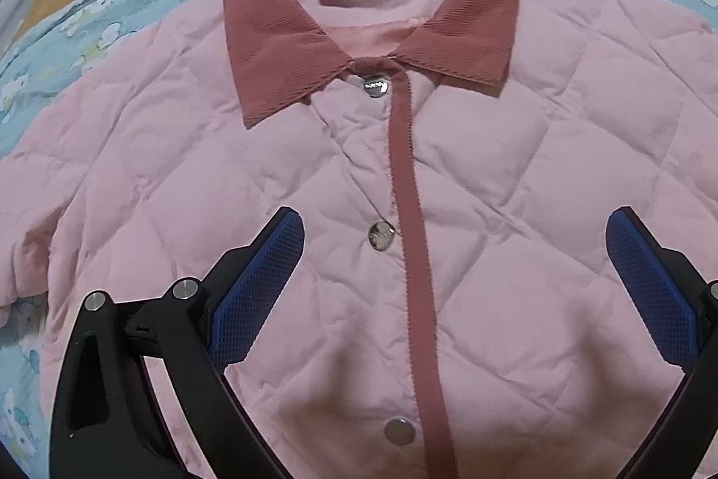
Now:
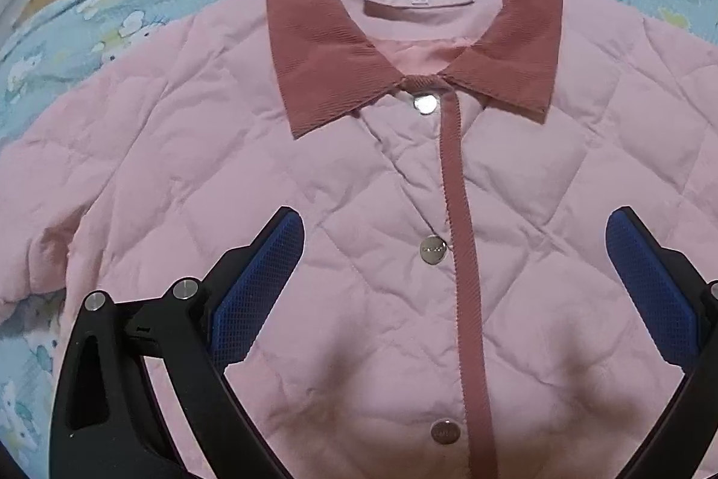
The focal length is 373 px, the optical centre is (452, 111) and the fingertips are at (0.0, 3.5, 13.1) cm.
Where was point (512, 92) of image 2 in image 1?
[463, 66]
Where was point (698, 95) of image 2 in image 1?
[675, 59]
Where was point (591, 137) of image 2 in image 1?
[553, 109]
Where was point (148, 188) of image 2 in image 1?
[116, 186]
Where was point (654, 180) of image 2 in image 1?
[628, 153]
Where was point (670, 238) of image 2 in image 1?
[650, 217]
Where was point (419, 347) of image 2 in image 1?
[367, 338]
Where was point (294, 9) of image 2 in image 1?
[248, 4]
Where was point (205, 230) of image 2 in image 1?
[165, 222]
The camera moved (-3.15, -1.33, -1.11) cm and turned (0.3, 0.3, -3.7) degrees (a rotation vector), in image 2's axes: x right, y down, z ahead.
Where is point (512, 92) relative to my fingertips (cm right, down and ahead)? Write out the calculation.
Match in image 1: (463, 66)
Lens distortion: small
Corrected for the turn = (463, 66) rotated by (-0.3, -0.3, 3.7) degrees = (464, 69)
Shift in x = 464 − 512 = -48 px
Pixels from centre = 464 − 452 = 12 px
Depth = (focal length × move right − pixels from centre × move ahead) ÷ shift = (373 × (-3.15) − 12 × (-1.11)) ÷ (-48) = (-1174.95 − (-13.32)) ÷ (-48) = -1161.63 ÷ (-48) = 24.2 cm
Right of the camera = (x − centre x) × depth ÷ focal length = (512 − 452) × 24.2 ÷ 373 = 3.9 cm
Down from the camera = (y − centre y) × depth ÷ focal length = (92 − 111) × 24.2 ÷ 373 = -1.2 cm
From the fingertips = (right, down, depth) − fingertips = (3.9, -1.2, 24.2) − (0.0, 3.5, 13.1) = (3.9, -4.7, 11.1) cm
Between the fingers? no
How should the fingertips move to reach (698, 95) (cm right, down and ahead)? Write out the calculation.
Match in image 1: (675, 59)
Lens distortion: too large to triangulate
Estimated depth ≈ 24.8 cm
Right of the camera ≈ 19.5 cm
Down from the camera ≈ -1.3 cm
From the fingertips = (right, down, depth) − fingertips = (19.5, -1.3, 24.8) − (0.0, 3.5, 13.1) = (19.5, -4.8, 11.7) cm
Between the fingers? no
